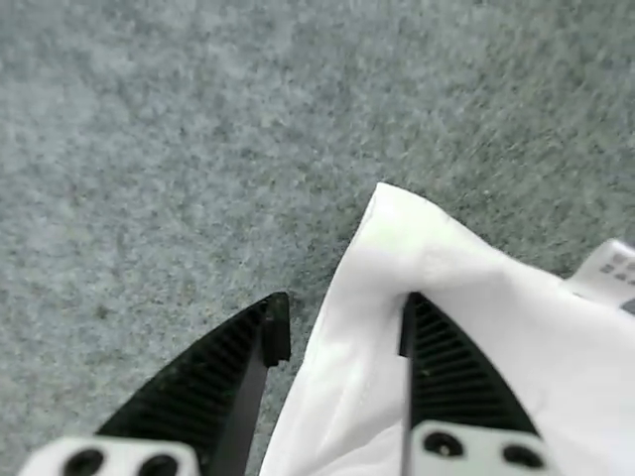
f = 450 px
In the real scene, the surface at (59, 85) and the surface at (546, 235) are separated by 13.3 cm, point to point.
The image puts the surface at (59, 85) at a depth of 10.9 cm.
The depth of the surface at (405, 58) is 11.1 cm.
